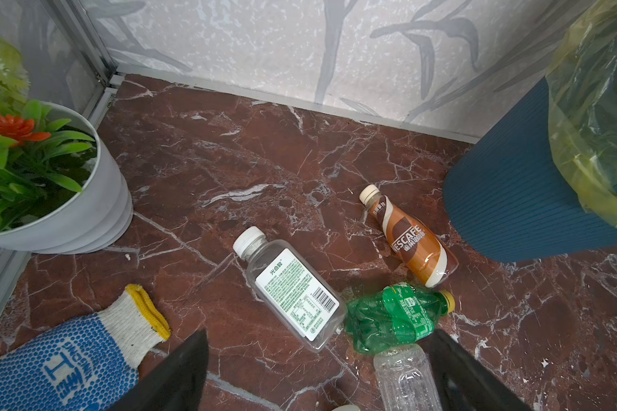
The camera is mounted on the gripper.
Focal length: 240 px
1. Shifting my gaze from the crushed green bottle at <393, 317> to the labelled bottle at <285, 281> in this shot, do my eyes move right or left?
left
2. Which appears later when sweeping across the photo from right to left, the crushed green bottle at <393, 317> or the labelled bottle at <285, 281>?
the labelled bottle
